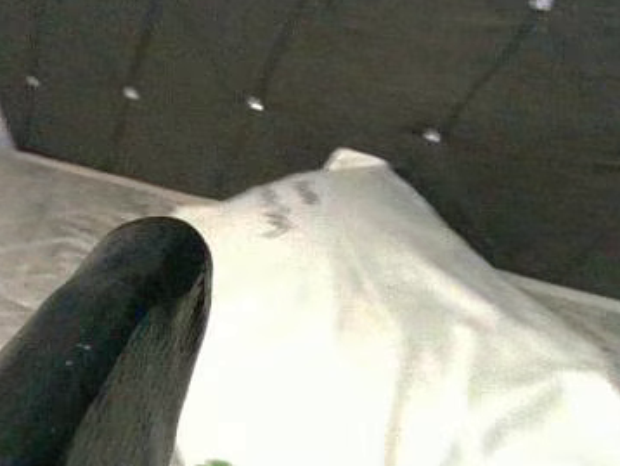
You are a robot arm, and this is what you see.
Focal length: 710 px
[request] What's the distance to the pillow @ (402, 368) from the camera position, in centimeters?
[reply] 50.5 cm or so.
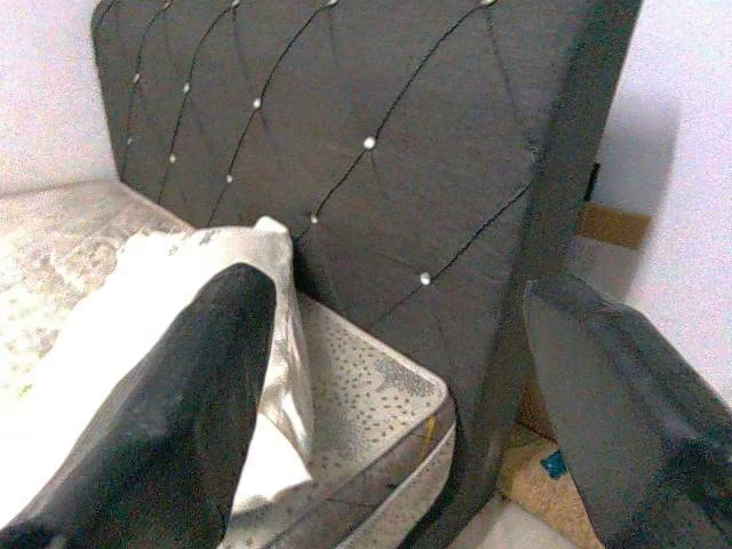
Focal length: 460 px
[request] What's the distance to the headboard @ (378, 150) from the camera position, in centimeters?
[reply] 64.1 cm or so.
